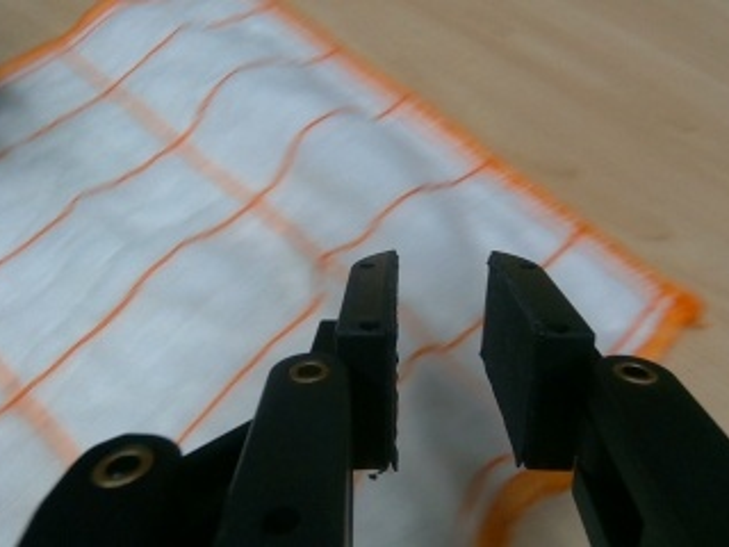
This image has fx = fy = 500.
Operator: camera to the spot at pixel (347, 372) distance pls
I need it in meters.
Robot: 0.072 meters
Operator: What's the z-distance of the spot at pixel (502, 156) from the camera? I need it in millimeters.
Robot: 199 millimeters
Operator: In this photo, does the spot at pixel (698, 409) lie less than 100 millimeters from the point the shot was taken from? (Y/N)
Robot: Y
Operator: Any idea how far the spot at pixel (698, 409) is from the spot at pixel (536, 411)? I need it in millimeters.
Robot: 22 millimeters
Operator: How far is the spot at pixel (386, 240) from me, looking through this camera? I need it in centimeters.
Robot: 17.5 centimeters
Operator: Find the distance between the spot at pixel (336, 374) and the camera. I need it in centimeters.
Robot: 7.1 centimeters
